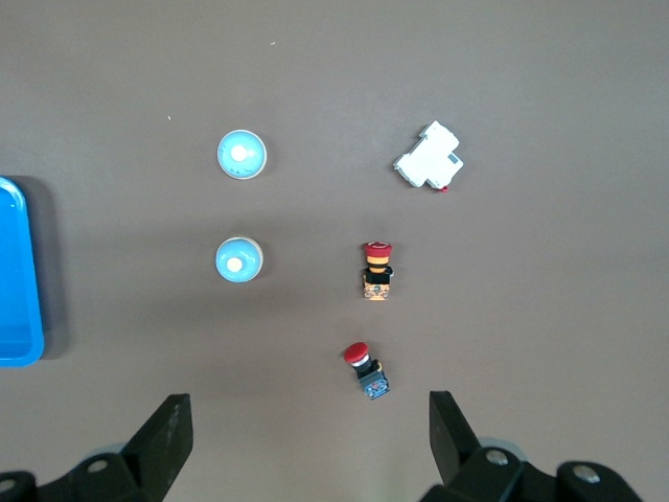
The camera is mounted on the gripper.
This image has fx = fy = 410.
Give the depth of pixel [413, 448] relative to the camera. 63.2 cm.
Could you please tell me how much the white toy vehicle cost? Sorry, the photo can't show its price.
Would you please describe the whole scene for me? Several small items are spread over a plain grey surface, seen from above: two round light-blue objects, a white toy vehicle and two small toy figures with red tops. Part of a bright blue tray shows at the left edge. Two black gripper fingers reach in from the bottom of the photo.
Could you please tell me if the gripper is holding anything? No, it isn't holding anything.
